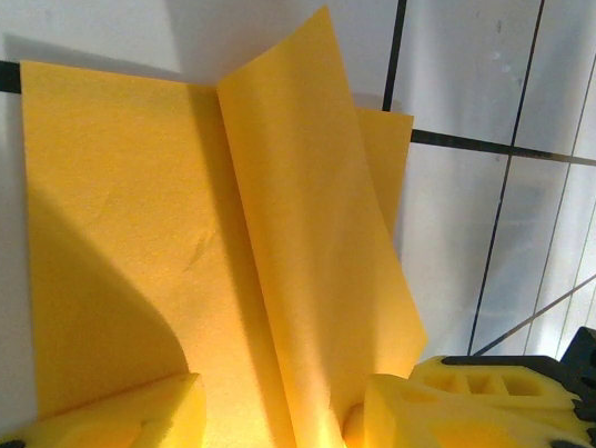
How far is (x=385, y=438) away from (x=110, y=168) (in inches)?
2.61

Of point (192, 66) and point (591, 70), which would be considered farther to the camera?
point (591, 70)

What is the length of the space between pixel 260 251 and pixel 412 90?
7.0cm

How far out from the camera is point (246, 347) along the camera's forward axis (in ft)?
0.330

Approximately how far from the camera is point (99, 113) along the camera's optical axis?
0.217ft

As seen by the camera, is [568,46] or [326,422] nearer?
[326,422]

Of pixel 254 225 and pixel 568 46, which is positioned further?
pixel 568 46

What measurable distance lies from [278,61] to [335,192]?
3.0cm

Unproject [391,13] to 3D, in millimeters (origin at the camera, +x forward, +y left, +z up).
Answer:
(113, -24, 53)

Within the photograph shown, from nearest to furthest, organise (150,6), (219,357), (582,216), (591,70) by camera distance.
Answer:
(150,6)
(219,357)
(591,70)
(582,216)

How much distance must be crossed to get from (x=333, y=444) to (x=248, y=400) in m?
0.027

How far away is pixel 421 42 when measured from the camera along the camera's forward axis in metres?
0.126

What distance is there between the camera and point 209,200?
84mm

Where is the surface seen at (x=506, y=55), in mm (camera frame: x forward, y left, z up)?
(169, -78, 63)

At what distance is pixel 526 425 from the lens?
7.0cm

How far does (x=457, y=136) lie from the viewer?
154mm

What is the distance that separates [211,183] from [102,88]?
0.026 meters

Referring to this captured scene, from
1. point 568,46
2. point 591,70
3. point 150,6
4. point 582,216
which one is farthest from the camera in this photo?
point 582,216

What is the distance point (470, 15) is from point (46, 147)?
13.3cm

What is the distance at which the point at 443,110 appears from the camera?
0.471ft

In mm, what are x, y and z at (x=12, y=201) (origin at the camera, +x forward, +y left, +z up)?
(60, 41, 3)

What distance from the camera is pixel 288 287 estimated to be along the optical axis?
0.093 metres

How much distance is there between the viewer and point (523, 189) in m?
0.216
